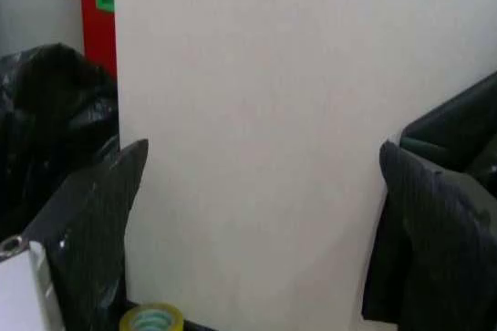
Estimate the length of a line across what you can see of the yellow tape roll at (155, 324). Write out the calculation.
True size ≈ 11.7 cm
Endpoints: (120, 329), (182, 321)
Size in the image = √((182 − 120)² + (329 − 321)²) = 63 px
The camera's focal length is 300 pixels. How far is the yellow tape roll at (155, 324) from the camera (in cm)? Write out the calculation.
Distance from the camera = focal length × true size / size in the image = 300 × 11.7 / 63 = 55.7 cm
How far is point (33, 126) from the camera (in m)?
0.449
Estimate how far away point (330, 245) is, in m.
0.511
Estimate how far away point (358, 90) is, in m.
0.428
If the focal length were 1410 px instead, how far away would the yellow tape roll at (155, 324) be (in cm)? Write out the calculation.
Distance from the camera = focal length × true size / size in the image = 1410 × 11.7 / 63 = 261.9 cm
